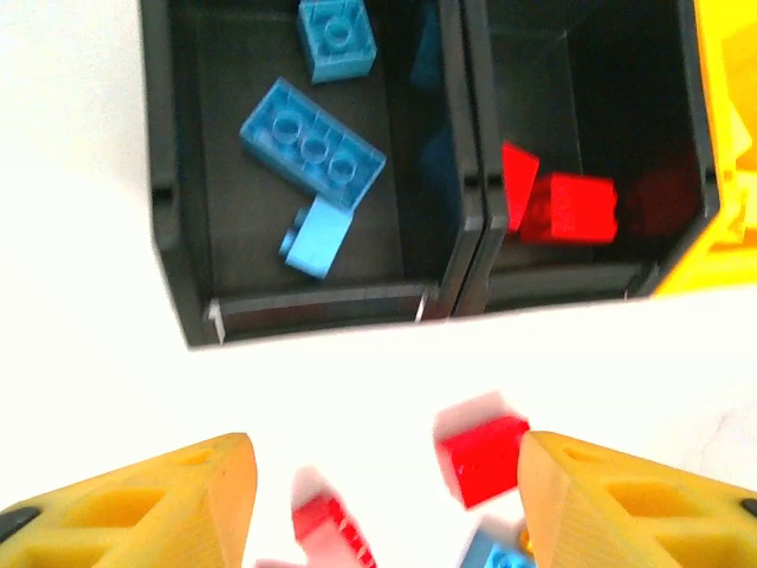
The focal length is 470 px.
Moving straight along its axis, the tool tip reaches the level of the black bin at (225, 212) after fifteen centimetres.
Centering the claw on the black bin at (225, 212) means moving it eight centimetres to the left and zero centimetres up.
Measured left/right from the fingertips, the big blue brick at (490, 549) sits six centimetres to the right.
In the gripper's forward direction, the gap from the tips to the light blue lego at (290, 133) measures sixteen centimetres.
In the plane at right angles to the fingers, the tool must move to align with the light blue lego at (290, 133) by five centimetres to the left and four centimetres up.
